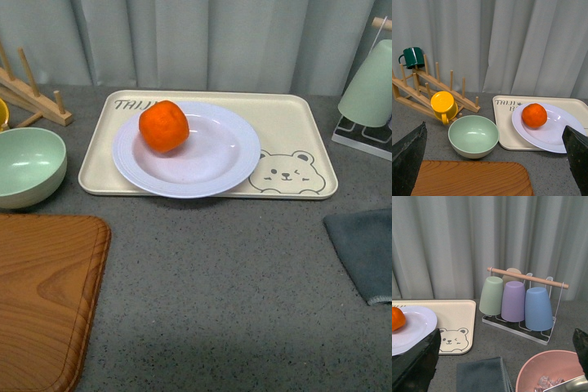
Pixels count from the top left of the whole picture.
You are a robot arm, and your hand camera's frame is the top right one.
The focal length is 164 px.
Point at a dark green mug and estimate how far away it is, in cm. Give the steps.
Pixel: (414, 57)
Endpoints: (409, 47), (412, 68)
Apparent span = sqrt((412 - 409)^2 + (68 - 47)^2) = 21 px
Physical span ≈ 8.1 cm
Depth = focal length * physical span / apparent span = 164 * 8.1 / 21 = 63.3 cm
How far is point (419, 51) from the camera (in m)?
0.632
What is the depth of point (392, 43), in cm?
62.9
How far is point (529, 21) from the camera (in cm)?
56.6
